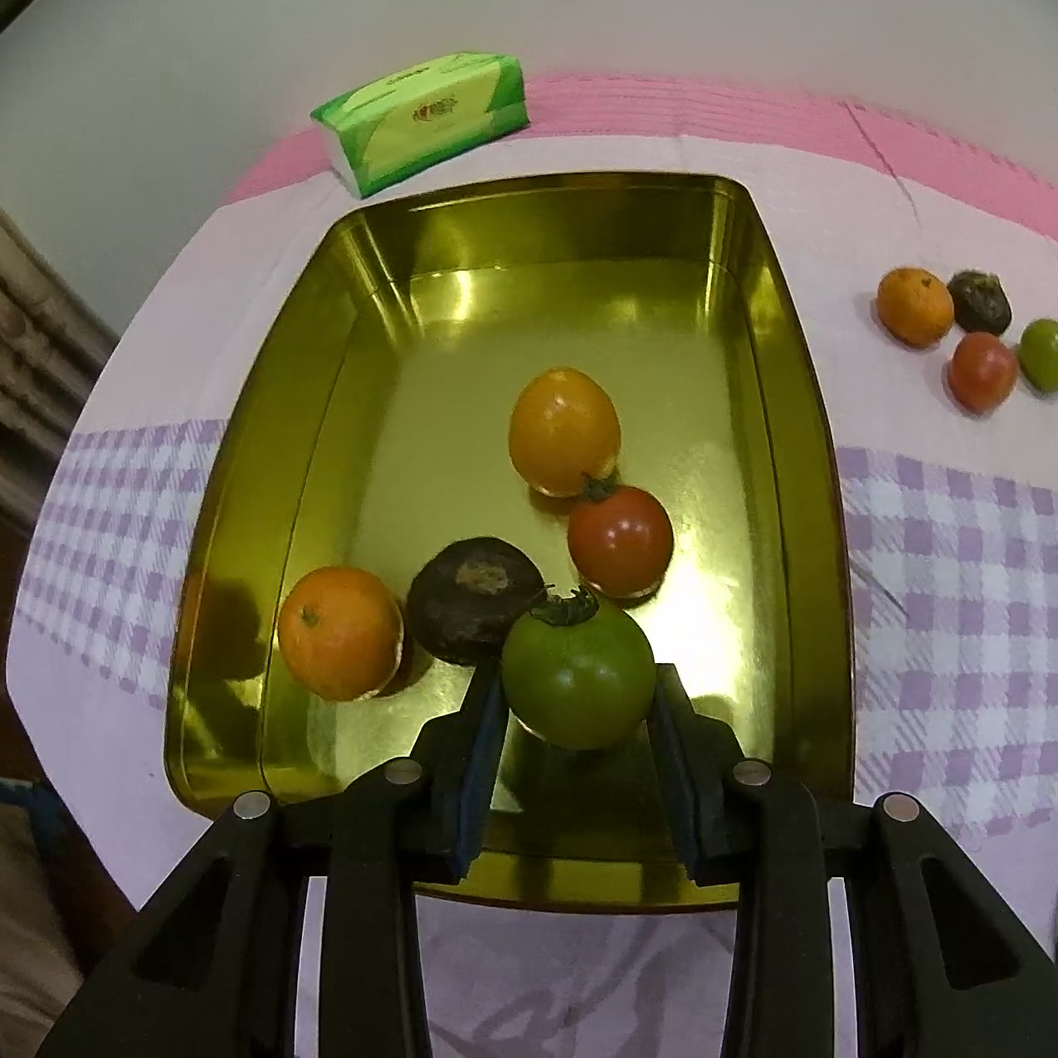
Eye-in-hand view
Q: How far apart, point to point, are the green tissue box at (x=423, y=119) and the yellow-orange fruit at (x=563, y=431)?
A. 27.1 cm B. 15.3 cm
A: A
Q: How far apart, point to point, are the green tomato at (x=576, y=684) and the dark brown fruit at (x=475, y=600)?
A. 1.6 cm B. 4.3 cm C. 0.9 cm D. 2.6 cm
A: B
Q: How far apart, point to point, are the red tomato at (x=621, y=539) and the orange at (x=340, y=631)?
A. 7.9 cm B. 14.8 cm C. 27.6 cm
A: A
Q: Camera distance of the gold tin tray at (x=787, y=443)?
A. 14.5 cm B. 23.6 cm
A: A
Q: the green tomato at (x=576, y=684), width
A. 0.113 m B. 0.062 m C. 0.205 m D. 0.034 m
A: D
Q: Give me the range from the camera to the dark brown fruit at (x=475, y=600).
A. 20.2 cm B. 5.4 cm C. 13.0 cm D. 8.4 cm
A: C
